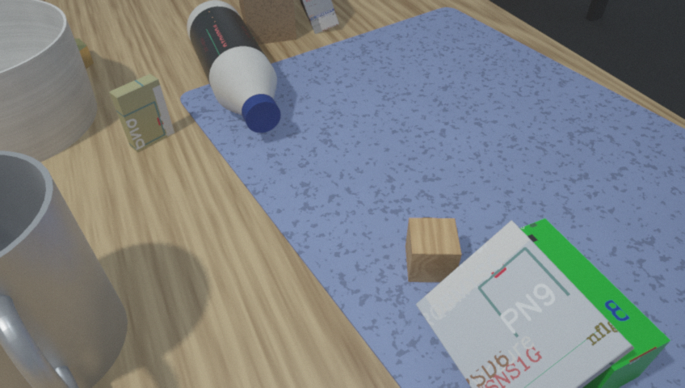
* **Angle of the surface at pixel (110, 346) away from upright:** 0°
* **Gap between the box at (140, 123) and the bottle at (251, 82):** 4.2cm
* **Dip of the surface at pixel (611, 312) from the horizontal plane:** 0°
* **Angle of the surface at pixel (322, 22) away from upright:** 0°
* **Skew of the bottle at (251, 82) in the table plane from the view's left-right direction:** 67°
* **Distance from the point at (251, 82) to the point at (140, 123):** 9.8cm
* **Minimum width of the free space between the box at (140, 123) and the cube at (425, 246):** 23.5cm
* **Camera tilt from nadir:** 46°
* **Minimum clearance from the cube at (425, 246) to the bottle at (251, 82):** 15.2cm
